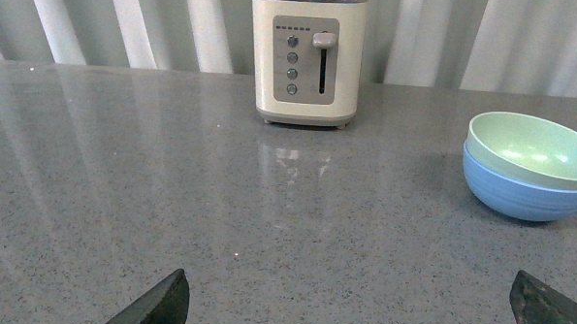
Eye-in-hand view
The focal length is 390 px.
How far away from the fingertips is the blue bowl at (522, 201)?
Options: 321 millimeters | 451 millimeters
321 millimeters

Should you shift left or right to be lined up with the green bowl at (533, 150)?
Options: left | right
right

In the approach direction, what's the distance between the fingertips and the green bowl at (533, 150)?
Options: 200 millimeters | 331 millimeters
331 millimeters

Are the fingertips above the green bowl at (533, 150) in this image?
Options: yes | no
no

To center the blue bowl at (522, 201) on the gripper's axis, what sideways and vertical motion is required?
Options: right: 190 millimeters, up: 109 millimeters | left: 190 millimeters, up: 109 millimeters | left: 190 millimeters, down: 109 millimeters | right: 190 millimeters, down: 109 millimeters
right: 190 millimeters, down: 109 millimeters

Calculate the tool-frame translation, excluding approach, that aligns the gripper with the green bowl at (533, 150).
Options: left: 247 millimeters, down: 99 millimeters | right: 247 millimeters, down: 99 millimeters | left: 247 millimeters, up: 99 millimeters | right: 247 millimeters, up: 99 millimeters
right: 247 millimeters, down: 99 millimeters

